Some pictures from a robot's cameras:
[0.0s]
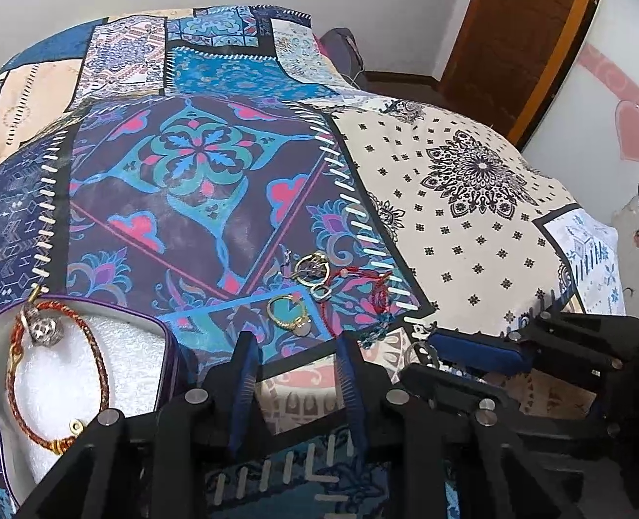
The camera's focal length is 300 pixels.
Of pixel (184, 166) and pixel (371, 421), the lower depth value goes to pixel (371, 421).
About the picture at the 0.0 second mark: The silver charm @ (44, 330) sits 0.082 meters from the camera.
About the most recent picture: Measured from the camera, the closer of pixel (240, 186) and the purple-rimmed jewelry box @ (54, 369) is the purple-rimmed jewelry box @ (54, 369).
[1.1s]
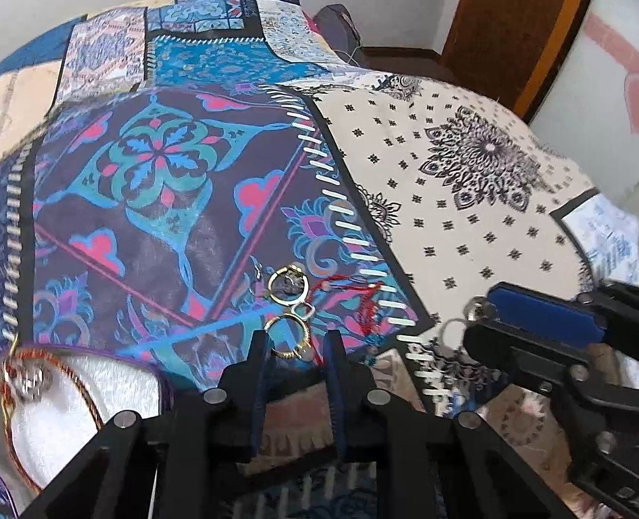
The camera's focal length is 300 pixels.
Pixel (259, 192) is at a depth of 0.155 meters.
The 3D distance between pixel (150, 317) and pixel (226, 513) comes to 0.093 meters.
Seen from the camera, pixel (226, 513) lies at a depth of 0.080 meters.
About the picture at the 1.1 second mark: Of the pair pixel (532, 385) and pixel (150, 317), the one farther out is pixel (150, 317).
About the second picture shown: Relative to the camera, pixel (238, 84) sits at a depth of 0.205 meters.
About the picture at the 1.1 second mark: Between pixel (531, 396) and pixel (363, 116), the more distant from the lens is pixel (363, 116).
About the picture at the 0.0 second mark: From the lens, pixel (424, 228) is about 0.203 meters away.
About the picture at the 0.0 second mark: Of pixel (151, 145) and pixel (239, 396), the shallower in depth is pixel (239, 396).
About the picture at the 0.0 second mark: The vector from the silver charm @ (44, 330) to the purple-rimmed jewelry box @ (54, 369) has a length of 0.018 meters.
